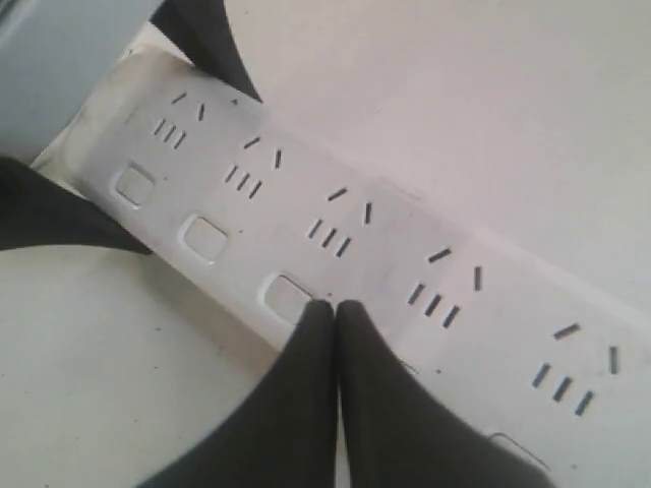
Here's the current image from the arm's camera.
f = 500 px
<question>How far forward is the power strip at column 539, row 361, measured from the fingertips along where the gripper points? No need to be exact. Tell me briefly.</question>
<answer>About 11 mm, forward only.</answer>
<question>Is the power strip at column 539, row 361 further left than the gripper is? Answer yes or no.</question>
<answer>No</answer>
